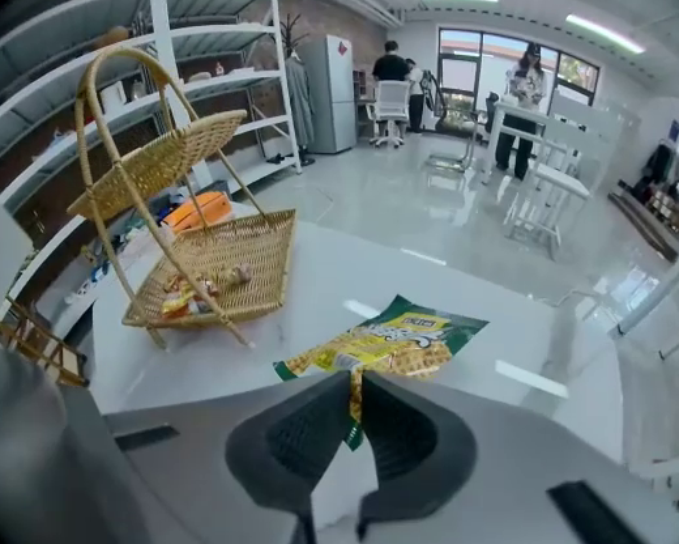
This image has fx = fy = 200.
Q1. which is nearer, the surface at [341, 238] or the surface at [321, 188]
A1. The surface at [341, 238]

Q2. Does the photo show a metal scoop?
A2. No

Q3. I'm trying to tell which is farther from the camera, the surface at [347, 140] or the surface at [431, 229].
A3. The surface at [347, 140]

